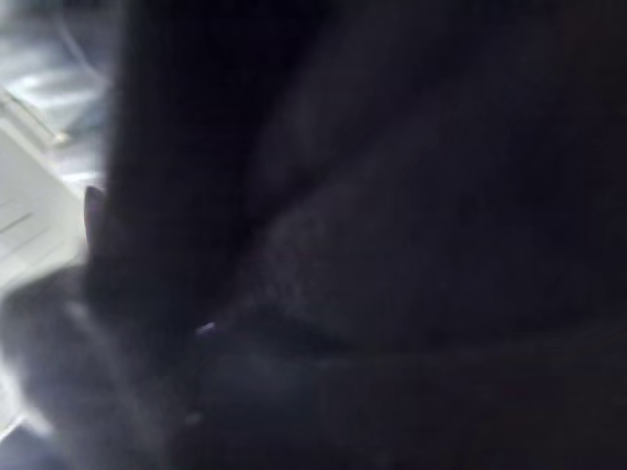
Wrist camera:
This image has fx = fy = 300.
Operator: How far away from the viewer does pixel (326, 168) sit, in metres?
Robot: 0.080 metres
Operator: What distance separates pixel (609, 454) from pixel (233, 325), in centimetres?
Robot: 6.7 centimetres
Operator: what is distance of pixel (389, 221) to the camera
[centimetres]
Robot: 6.6 centimetres
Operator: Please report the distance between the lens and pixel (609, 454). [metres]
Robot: 0.042 metres
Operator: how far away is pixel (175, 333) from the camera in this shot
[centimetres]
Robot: 6.1 centimetres
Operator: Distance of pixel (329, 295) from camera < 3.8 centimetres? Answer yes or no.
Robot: no
